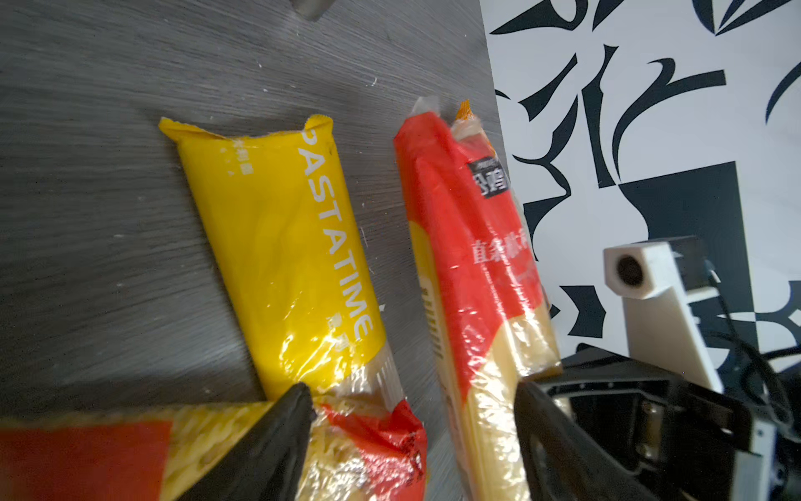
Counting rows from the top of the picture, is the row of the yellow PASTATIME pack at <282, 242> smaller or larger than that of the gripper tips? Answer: smaller
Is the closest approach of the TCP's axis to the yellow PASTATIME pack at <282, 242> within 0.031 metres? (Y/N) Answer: N
